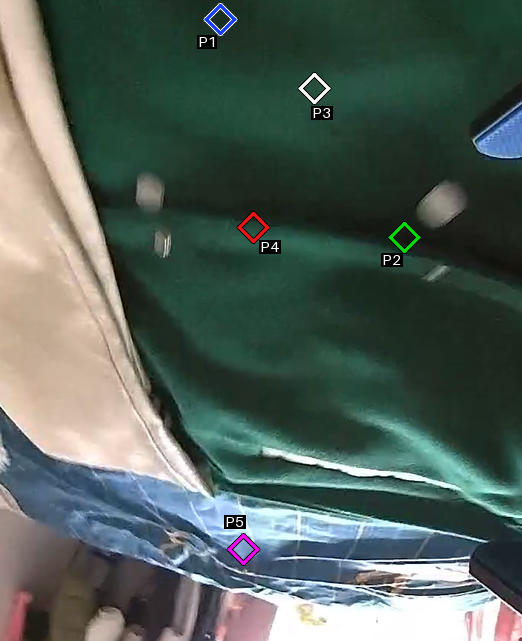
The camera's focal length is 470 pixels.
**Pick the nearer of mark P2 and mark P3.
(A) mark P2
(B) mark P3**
(B)

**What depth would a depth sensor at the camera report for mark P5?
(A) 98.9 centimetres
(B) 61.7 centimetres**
(B)

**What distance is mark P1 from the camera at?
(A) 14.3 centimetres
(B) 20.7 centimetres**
(A)

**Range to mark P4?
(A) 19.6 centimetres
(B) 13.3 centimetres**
(A)

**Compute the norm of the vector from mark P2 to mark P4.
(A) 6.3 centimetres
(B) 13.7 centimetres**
(A)

